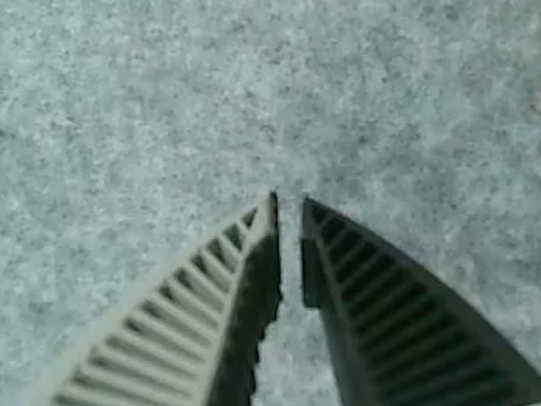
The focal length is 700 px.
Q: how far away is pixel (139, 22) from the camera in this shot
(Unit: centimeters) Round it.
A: Estimated at 14 centimeters.
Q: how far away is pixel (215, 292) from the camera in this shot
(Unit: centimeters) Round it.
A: Estimated at 10 centimeters.
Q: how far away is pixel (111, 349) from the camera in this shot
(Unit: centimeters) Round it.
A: Estimated at 9 centimeters.
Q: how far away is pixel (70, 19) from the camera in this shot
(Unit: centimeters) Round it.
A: Estimated at 14 centimeters.
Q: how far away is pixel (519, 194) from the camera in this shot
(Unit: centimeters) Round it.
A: Estimated at 14 centimeters.
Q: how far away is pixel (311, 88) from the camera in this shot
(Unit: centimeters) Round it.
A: Estimated at 14 centimeters.
